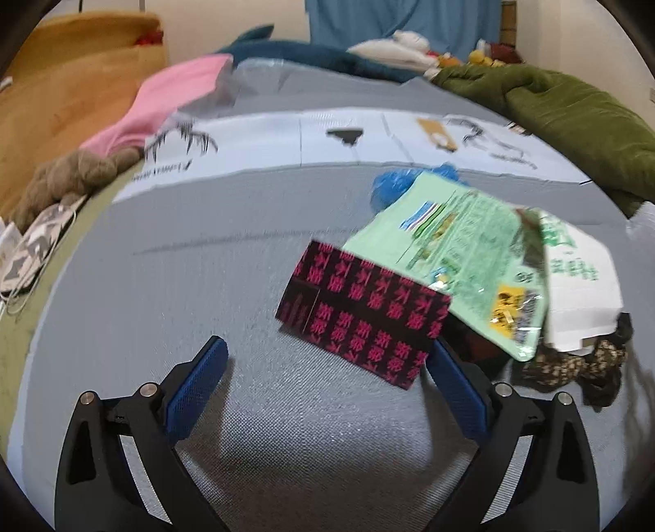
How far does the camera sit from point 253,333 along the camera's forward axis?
131mm

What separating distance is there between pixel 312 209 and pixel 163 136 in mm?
352

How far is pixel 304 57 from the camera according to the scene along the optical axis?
28.23 inches

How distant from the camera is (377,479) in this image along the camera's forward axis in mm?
79

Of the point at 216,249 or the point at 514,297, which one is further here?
the point at 216,249

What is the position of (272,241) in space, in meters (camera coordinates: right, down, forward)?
(-0.041, -0.019, 0.181)

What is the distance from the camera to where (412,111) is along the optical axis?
481 mm

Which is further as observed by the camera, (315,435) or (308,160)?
(308,160)

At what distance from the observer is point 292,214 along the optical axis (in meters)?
0.20

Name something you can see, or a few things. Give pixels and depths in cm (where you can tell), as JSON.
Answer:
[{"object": "grey bed cover", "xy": [204, 278], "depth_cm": 15.7}, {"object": "green packet", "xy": [459, 261], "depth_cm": 11.2}, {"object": "white meal box", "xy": [581, 286]}]

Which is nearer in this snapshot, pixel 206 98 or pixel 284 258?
pixel 284 258

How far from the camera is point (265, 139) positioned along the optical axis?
12.86 inches

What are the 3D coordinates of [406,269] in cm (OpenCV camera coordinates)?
(3.7, 0.1, 11.6)

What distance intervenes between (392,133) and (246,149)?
0.22 m

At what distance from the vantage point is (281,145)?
31.0 centimetres

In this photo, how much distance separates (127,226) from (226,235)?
0.14 meters

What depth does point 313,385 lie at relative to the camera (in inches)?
4.39

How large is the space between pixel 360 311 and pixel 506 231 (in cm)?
9.7
